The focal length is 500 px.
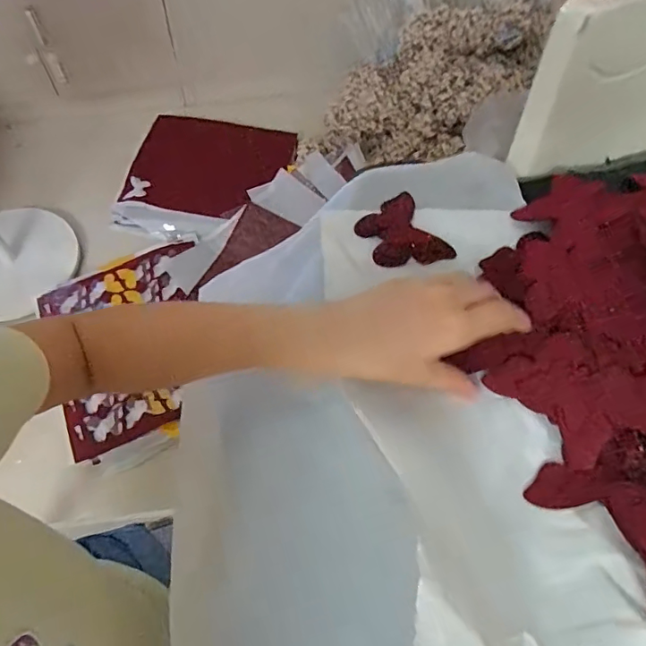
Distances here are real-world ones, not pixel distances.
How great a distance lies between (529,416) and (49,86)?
4.813 ft

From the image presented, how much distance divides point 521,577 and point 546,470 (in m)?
0.082

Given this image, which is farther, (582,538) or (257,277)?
(257,277)

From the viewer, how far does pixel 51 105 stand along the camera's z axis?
1.326m

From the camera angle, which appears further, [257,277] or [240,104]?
[240,104]

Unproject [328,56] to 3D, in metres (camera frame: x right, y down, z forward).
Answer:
(0.010, -0.810, 1.550)

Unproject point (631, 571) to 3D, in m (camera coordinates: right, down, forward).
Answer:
(0.194, 0.158, 0.340)

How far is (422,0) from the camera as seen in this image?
135.3cm

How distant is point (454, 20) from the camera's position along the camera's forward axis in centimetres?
114.4

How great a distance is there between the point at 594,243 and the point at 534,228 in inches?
2.72

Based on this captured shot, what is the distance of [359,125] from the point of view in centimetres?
123.6

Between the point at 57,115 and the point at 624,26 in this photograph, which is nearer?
the point at 624,26

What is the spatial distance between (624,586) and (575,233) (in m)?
0.255

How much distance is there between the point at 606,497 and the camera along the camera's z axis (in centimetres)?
36.5

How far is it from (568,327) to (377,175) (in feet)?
0.762

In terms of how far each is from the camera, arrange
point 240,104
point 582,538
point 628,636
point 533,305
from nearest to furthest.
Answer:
point 628,636 → point 582,538 → point 533,305 → point 240,104

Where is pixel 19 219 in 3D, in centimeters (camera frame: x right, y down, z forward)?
(-80.7, -27.4, 125.6)

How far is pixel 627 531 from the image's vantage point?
0.353 metres

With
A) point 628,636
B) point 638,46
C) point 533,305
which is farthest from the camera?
point 638,46

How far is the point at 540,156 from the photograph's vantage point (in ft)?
1.761

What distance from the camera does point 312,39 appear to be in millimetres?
1507

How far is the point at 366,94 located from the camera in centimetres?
123.5

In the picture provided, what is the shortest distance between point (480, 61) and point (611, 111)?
0.765 m
